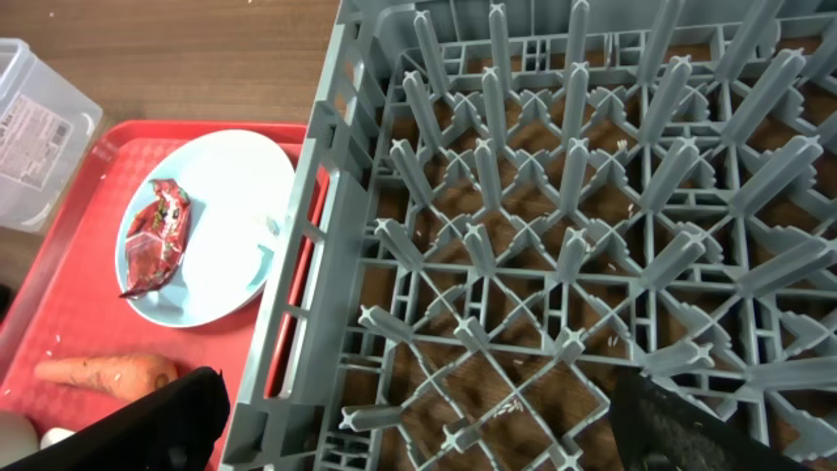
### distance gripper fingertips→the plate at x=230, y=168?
36.7 cm

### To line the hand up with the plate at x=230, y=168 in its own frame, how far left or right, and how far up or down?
left: 17.7 cm, down: 3.9 cm

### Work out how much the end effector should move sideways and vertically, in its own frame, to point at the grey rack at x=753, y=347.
right: 19.5 cm, down: 8.8 cm

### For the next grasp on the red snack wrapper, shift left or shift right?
left

